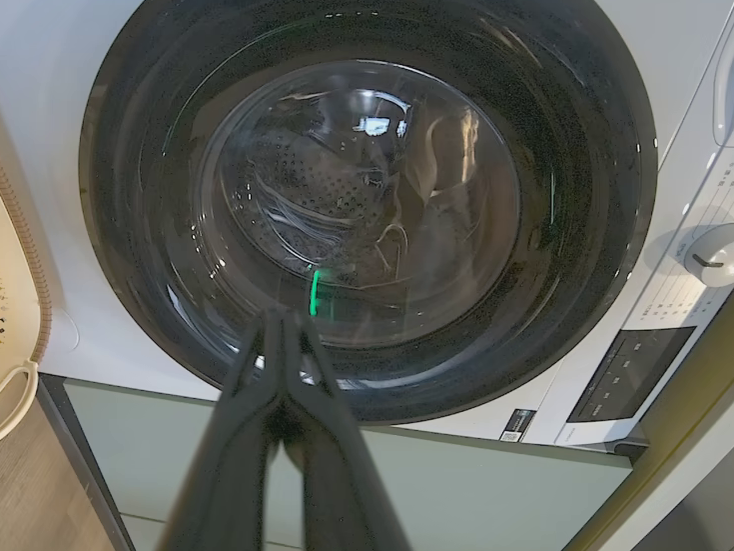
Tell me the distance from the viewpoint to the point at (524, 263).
roughly 457 millimetres

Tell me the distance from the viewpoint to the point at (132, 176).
roughly 402 millimetres

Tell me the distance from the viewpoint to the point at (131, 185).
roughly 406 millimetres

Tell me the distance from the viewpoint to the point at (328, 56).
roughly 374 millimetres

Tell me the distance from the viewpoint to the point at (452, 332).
roughly 506 millimetres

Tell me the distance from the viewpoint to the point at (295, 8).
roughly 332 millimetres

